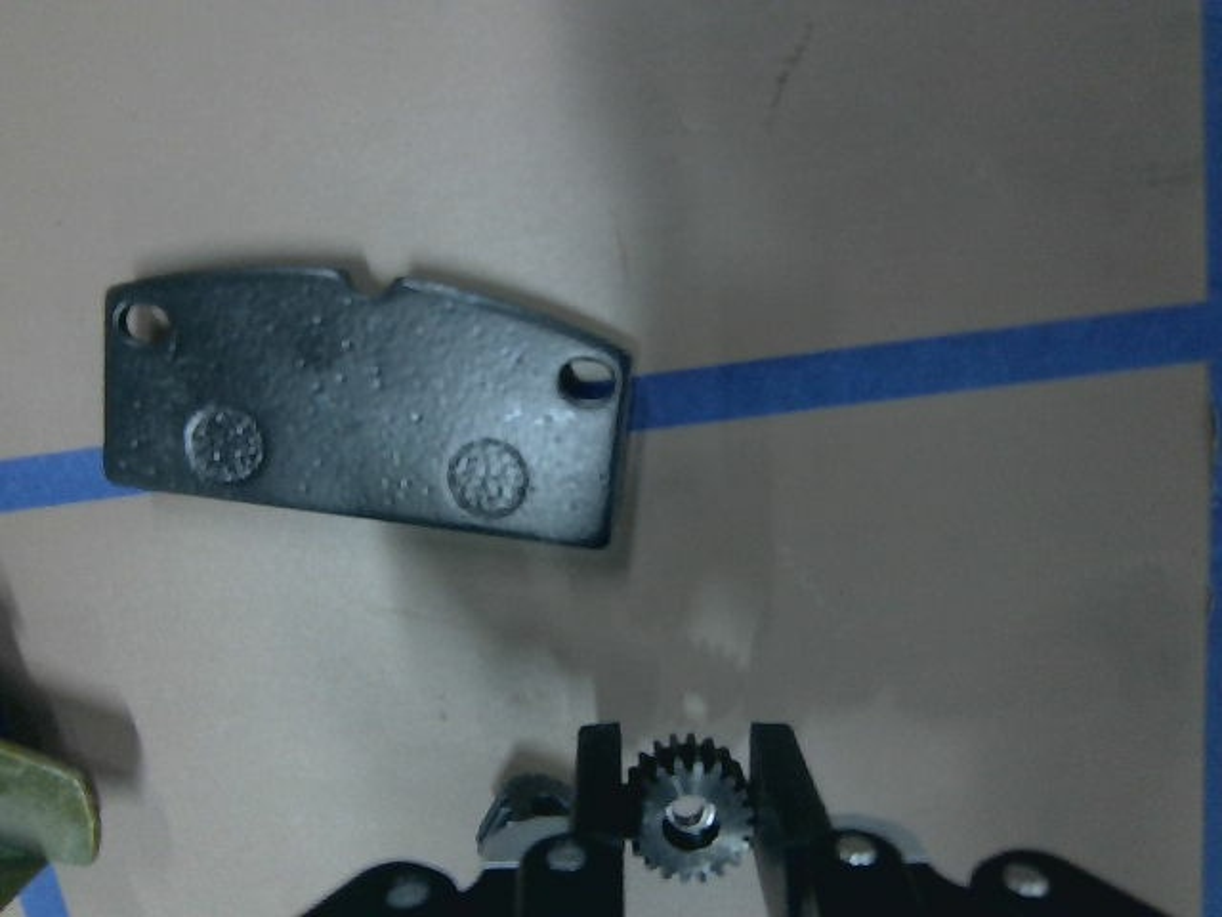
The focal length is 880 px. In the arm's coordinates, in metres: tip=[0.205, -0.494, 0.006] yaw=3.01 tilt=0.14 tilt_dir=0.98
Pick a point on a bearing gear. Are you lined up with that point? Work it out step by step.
Bearing gear: at (690, 784)
Going straight down, the gripper lands at: (684, 779)
Offset right in the picture ≈ 0.000 m
Offset up in the picture ≈ 0.006 m
Picture right, in the arm's axes = (cos(yaw), sin(yaw)) = (cos(3.01), sin(3.01)) = (-0.991, 0.131)
Picture up, in the arm's axes = (-sin(yaw), cos(yaw)) = (-0.131, -0.991)
Move = offset right × picture right + offset up × picture up = 0.000 × (-0.991, 0.131) + 0.006 × (-0.131, -0.991) = (-0.001, -0.006) m
New position = tip + move = (0.205, -0.494) + (-0.001, -0.006) = (0.204, -0.500) m
Distance to move = √((-0.001)² + (-0.006)²) = 0.006 m
Lined up (within 0.02 m)? 0.006 < 0.02, so yes
